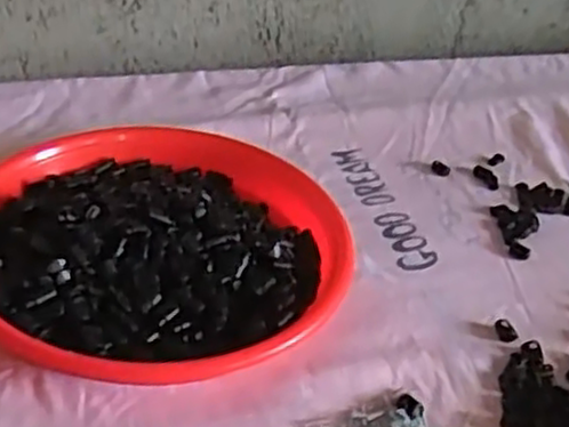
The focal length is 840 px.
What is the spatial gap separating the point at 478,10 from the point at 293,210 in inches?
24.86

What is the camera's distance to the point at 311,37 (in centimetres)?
103.5

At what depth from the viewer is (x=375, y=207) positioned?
637 millimetres

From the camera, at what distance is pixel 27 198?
555mm

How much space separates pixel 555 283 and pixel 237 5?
55.2cm

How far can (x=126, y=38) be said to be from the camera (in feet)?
3.130

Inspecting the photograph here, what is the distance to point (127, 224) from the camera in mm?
528

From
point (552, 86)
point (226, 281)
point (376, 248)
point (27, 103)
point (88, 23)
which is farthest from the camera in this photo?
point (88, 23)

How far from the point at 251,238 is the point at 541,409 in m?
0.203

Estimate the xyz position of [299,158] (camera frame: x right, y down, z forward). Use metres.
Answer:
(0.013, -0.045, 0.685)

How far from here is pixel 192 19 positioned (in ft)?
3.200

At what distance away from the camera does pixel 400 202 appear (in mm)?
646

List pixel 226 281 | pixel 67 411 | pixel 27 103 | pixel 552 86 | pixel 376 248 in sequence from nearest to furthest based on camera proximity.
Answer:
pixel 67 411 < pixel 226 281 < pixel 376 248 < pixel 27 103 < pixel 552 86

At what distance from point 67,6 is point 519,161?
51.0cm

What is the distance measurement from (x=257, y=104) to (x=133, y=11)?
27.6 centimetres

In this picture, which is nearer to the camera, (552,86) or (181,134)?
(181,134)

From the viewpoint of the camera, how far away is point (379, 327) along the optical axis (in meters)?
0.530

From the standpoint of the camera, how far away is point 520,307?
56.7cm

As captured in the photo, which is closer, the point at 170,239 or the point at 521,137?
the point at 170,239

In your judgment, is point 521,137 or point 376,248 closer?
point 376,248

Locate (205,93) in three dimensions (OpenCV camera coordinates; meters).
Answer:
(-0.072, -0.109, 0.754)

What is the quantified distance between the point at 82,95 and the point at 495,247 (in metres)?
0.370

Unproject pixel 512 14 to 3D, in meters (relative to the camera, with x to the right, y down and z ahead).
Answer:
(0.308, -0.270, 1.142)
